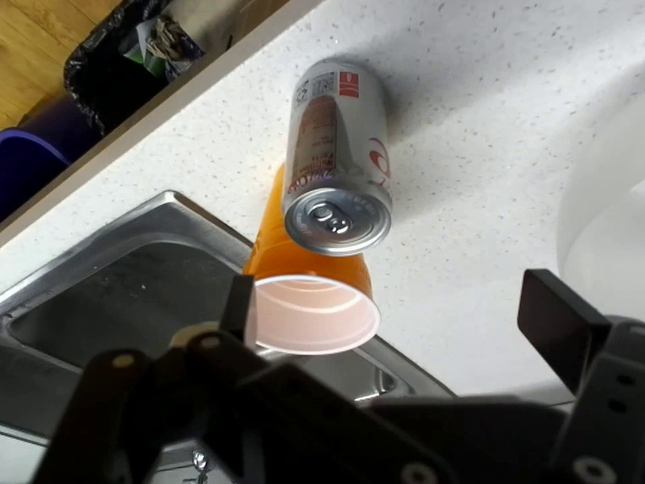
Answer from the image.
Checking the silver can at <337, 203> against the cup at <316, 309>, the farther from the camera turns out to be the cup.
To fit around the silver can at <337, 203>, the fingers should spread 0.053 metres.
A string stretched from the cup at <316, 309> to the silver can at <337, 203> would measure 0.117 metres.
